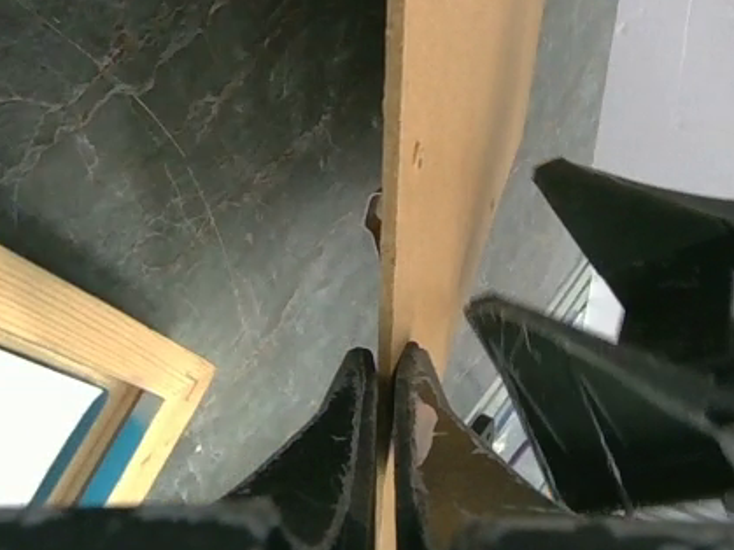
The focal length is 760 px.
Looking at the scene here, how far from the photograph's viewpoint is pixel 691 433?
0.222 metres

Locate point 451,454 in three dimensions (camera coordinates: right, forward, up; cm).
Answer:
(1.0, 8.9, -2.1)

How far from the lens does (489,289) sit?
18.22 inches

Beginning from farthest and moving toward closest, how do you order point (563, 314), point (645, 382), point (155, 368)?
point (563, 314)
point (645, 382)
point (155, 368)

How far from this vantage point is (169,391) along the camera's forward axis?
20.7cm

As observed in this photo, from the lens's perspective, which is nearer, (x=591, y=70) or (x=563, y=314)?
(x=591, y=70)

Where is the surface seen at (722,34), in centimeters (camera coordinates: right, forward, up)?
(23.9, 49.5, 16.2)

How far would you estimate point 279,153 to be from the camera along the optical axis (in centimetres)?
24.3

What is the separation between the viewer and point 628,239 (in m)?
0.307

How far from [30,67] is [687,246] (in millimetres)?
244

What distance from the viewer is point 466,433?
9.7 centimetres

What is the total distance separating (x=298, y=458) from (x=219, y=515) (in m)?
0.056

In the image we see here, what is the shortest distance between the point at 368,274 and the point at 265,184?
3.60 inches

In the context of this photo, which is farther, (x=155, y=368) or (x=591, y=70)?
(x=591, y=70)

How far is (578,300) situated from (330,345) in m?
0.416

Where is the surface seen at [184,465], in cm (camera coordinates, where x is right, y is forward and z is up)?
(-6.2, 26.0, -6.4)

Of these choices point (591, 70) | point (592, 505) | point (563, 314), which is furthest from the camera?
point (563, 314)

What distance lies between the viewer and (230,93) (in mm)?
213

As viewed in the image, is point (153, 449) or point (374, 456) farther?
point (153, 449)

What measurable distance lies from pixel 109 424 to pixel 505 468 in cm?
15.2

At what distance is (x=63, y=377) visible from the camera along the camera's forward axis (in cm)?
19.7

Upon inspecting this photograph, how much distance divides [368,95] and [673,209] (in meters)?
0.127

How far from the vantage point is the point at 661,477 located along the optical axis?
0.771ft
